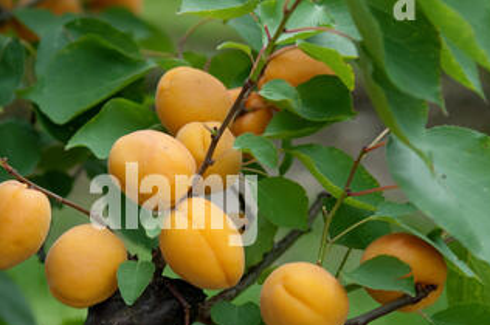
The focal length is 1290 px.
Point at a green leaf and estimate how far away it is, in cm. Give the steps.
Pixel: (84, 78)
Edge pixels: (34, 101), (141, 59)
Apparent size = √((141 - 34)² + (101 - 59)²) = 115 px
Physical size ≈ 6.8 cm
Distance from the camera = focal length × physical size / apparent size = 1290 × 6.8 / 115 = 76.3 cm
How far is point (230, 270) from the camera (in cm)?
65.2
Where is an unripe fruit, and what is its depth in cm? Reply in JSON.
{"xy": [303, 305], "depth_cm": 63.6}
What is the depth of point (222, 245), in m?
0.64
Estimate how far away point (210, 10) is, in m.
0.67
